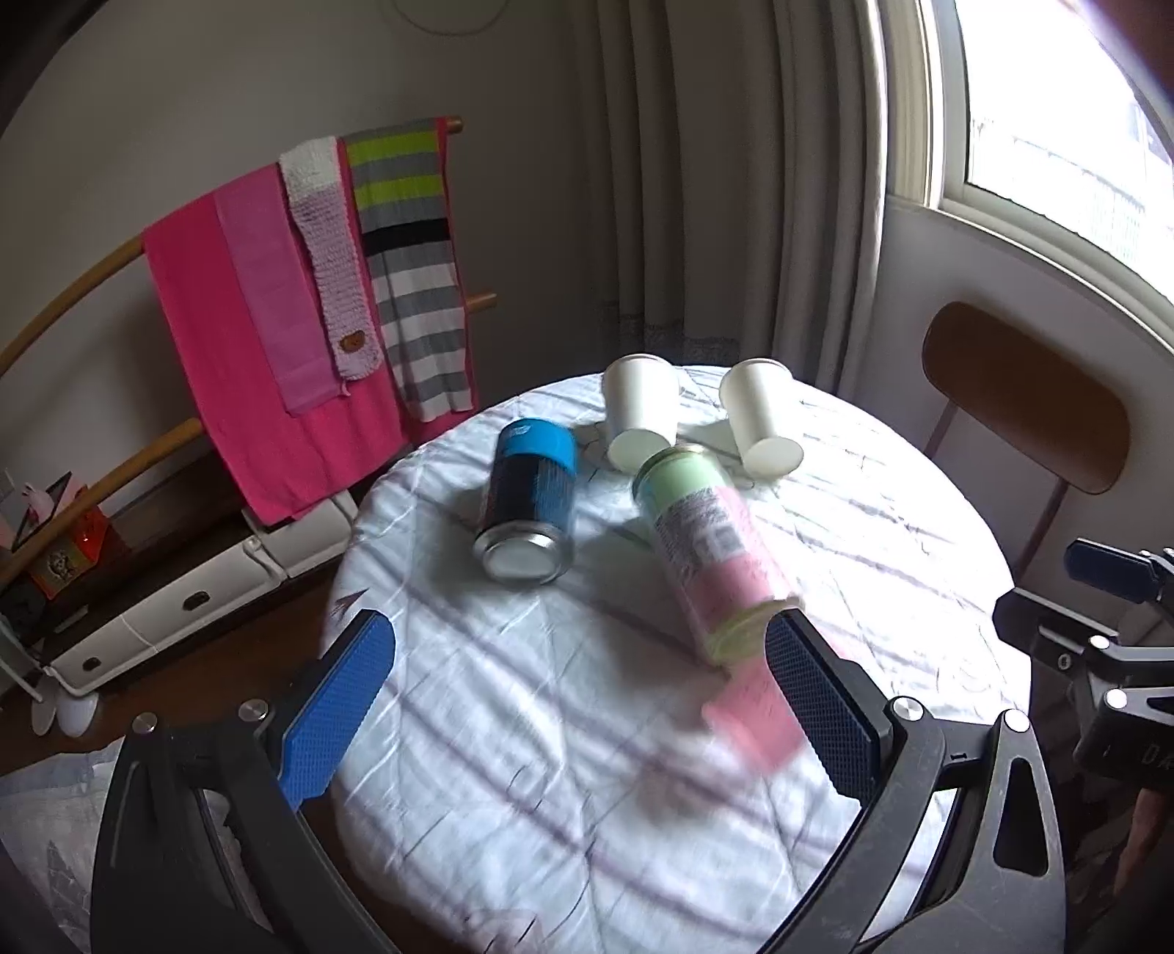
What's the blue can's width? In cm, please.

5.8

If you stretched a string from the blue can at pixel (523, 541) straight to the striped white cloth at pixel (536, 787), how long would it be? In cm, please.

14.4

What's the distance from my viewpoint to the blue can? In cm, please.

27.1

